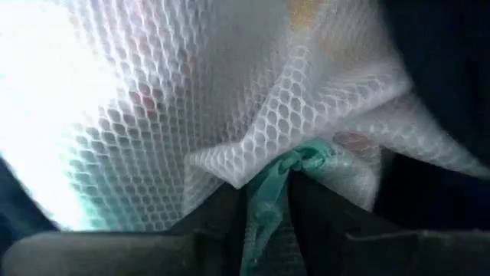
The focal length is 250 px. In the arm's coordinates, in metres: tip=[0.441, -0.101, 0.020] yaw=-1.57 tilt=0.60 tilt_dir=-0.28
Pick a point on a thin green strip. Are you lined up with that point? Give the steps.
Thin green strip: at (267, 203)
Where the gripper would land if lowered vertically: (269, 183)
Gap right in the image ≈ -0.005 m
Gap up in the image ≈ -0.009 m
Image right, in the arm's axes = (cos(yaw), sin(yaw)) = (cos(-1.57), sin(-1.57)) = (0.001, -1.000)
Image up, in the arm's axes = (-sin(yaw), cos(yaw)) = (1.000, 0.001)
Move = gap right · image right + gap up · image up = -0.005 · (0.001, -1.000) + (-0.009) · (1.000, 0.001) = (-0.009, 0.005) m
New position = tip + move = (0.441, -0.101) + (-0.009, 0.005) = (0.432, -0.096) m
Distance to move = √((-0.009)² + 0.005²) = 0.010 m
Lined up (within 0.02 m)? 0.010 < 0.02, so yes
